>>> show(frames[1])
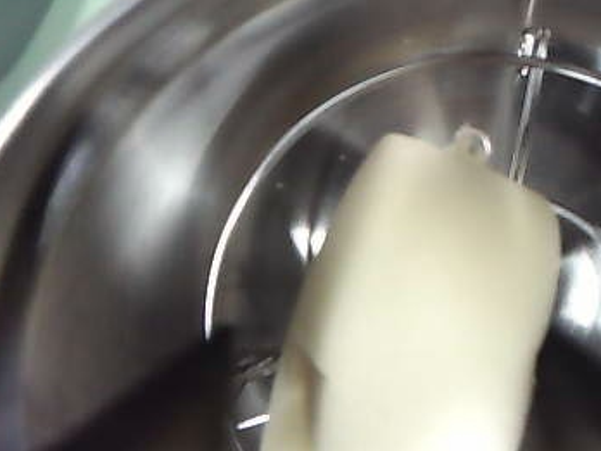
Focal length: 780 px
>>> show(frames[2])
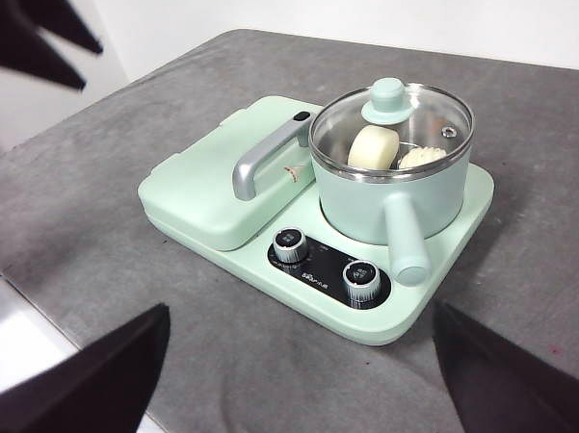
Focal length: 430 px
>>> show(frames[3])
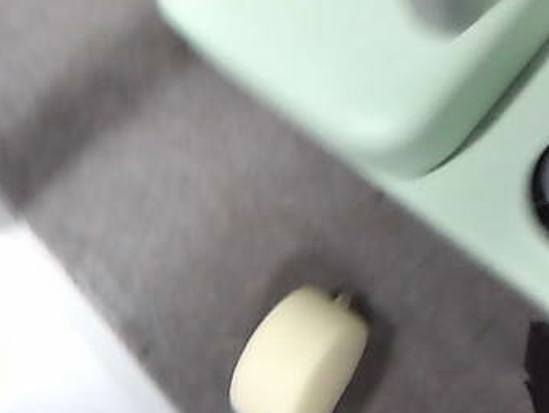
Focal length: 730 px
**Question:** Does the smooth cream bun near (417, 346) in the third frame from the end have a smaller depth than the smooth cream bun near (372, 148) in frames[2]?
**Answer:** yes

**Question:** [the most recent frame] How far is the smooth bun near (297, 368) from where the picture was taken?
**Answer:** 29.4 centimetres

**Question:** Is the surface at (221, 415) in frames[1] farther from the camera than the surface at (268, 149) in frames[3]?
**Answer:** no

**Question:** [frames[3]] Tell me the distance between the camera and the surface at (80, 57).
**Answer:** 46.8 centimetres

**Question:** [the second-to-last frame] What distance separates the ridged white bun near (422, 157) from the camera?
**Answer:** 40.7 centimetres

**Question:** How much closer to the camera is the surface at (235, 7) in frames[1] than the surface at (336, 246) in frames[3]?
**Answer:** 24.9 centimetres

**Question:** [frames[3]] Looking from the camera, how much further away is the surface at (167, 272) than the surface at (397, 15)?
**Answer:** 12.4 centimetres

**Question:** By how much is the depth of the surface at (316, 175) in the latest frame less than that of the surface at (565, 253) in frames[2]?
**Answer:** 8.4 centimetres

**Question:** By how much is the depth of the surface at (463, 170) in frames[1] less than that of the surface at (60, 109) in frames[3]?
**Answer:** 35.0 centimetres

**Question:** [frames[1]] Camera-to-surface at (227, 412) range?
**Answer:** 11.8 centimetres

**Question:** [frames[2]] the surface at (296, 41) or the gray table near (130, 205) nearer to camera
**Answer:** the gray table near (130, 205)

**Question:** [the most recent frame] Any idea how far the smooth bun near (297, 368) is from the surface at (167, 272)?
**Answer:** 11.7 centimetres

